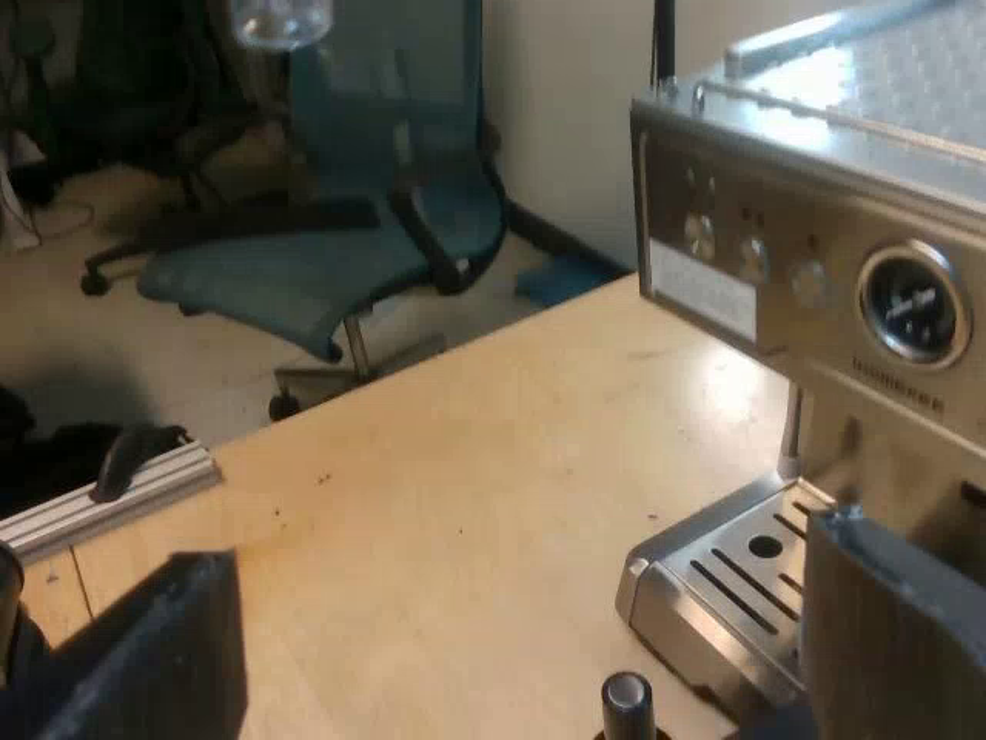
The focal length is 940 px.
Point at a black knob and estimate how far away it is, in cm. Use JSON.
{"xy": [627, 702], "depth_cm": 45.3}
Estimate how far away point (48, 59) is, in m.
2.569
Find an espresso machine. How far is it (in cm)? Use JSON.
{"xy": [809, 173], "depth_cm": 32.2}
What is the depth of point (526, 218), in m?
2.587
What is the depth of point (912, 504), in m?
0.509
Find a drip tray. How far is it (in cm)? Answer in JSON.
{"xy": [710, 589], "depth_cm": 52.0}
